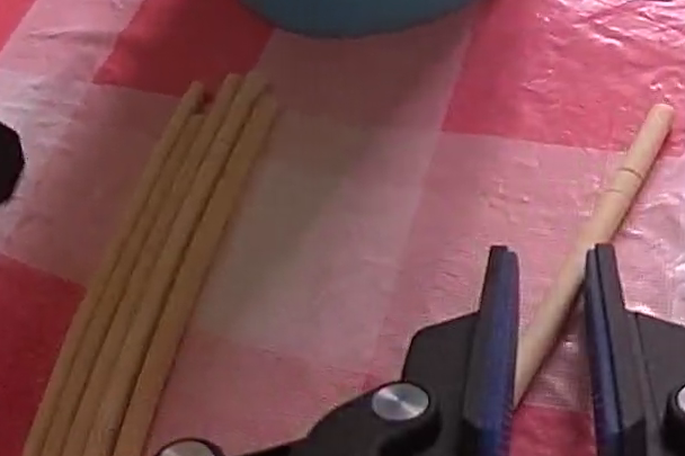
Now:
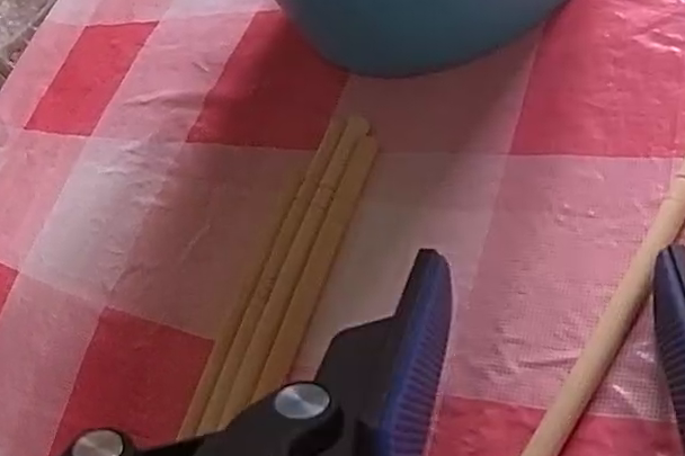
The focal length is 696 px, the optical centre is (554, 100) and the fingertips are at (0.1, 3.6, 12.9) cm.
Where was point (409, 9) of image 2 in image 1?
out of view
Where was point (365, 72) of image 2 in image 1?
[292, 29]
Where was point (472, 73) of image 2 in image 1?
[402, 43]
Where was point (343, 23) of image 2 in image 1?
out of view
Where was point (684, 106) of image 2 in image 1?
[623, 101]
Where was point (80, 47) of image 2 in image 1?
out of view
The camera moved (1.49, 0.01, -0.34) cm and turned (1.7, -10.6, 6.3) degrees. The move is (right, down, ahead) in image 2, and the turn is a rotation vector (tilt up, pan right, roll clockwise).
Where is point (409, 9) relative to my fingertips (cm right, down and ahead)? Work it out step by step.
In image 1: out of view, so can't triangulate
Depth by eye ≈ 16.5 cm
Right of the camera = (x − centre x) × depth ÷ focal length = (409 − 554) × 16.5 ÷ 696 = -3.4 cm
Down from the camera = (y − centre y) × depth ÷ focal length = (9 − 100) × 16.5 ÷ 696 = -2.2 cm
From the fingertips = (right, down, depth) − fingertips = (-3.4, -2.2, 16.5) − (0.1, 3.6, 12.9) = (-3.5, -5.8, 3.6) cm
Would closing now pinch that exact spot? no
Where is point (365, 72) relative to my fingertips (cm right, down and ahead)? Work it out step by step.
In image 1: (292, 29)
Lens distortion: too large to triangulate
Depth by eye ≈ 18.7 cm
Right of the camera = (x − centre x) × depth ÷ focal length = (365 − 554) × 18.7 ÷ 696 = -5.1 cm
Down from the camera = (y − centre y) × depth ÷ focal length = (72 − 100) × 18.7 ÷ 696 = -0.8 cm
From the fingertips = (right, down, depth) − fingertips = (-5.1, -0.8, 18.7) − (0.1, 3.6, 12.9) = (-5.2, -4.4, 5.8) cm
Would closing now pinch that exact spot? no
